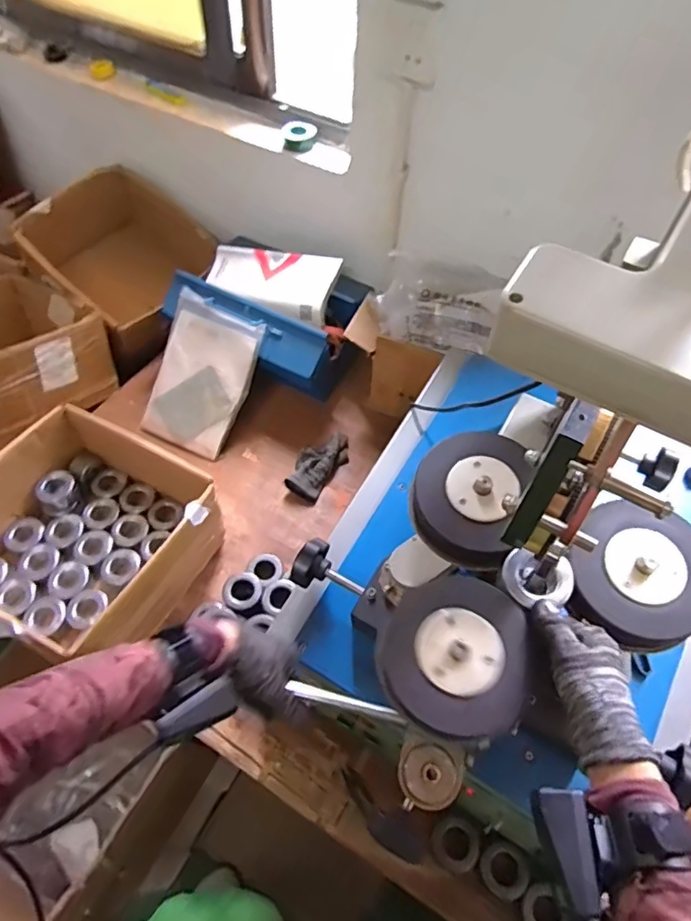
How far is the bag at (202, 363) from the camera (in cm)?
108.3
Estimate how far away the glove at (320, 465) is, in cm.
108.0
